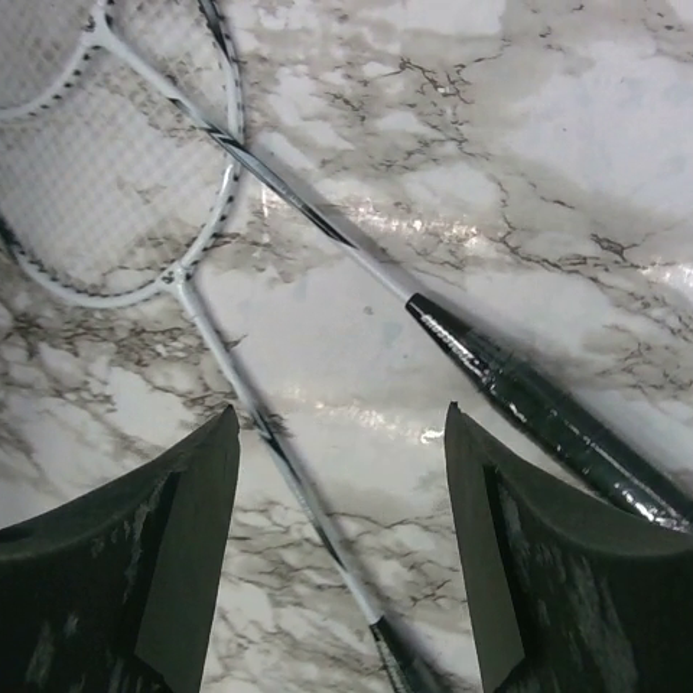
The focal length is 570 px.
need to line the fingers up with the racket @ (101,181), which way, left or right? left
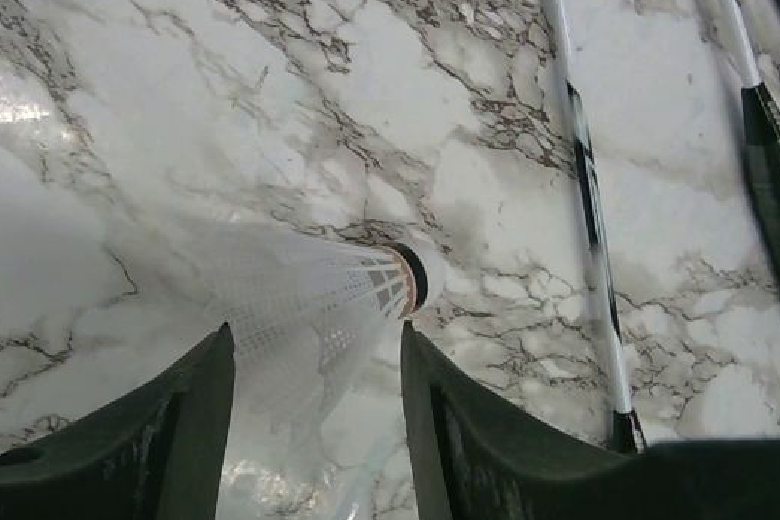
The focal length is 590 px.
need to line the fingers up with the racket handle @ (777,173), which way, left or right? right
